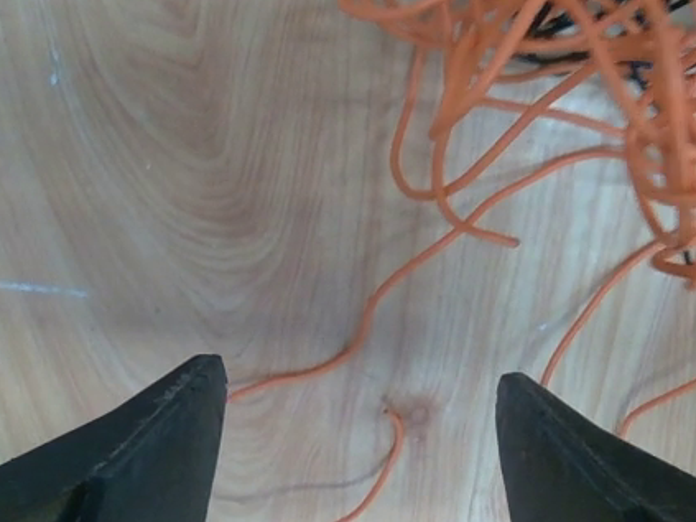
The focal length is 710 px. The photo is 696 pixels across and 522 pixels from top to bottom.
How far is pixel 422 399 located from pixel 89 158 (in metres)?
0.106

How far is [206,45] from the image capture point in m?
0.151

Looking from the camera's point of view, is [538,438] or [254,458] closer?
[538,438]

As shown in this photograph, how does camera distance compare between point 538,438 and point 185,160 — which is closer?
point 538,438

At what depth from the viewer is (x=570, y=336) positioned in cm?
18.8

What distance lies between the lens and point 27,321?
0.599 feet

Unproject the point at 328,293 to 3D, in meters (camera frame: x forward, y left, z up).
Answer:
(0.180, 0.005, -0.008)

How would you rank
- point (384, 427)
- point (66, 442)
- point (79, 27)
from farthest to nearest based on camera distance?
point (384, 427), point (79, 27), point (66, 442)

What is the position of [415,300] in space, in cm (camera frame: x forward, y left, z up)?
(18.2, -1.7, -1.0)

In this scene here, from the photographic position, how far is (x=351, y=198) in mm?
168

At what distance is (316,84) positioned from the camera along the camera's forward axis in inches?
6.12

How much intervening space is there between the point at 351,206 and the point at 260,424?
7.2 cm

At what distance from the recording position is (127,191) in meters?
0.166

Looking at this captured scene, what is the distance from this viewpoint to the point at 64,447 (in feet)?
0.314

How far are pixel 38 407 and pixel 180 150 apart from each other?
3.46 inches

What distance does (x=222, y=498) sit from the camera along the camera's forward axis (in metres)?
0.214

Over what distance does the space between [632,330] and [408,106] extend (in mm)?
87

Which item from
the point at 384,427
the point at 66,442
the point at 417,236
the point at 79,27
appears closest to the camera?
the point at 66,442

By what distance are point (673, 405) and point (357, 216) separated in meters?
0.110

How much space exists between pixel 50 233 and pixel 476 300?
0.106m

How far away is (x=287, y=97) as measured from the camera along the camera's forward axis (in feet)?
0.514

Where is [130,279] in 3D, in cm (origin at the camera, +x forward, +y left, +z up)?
(17.7, 5.4, -0.5)

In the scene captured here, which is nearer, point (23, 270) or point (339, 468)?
point (23, 270)
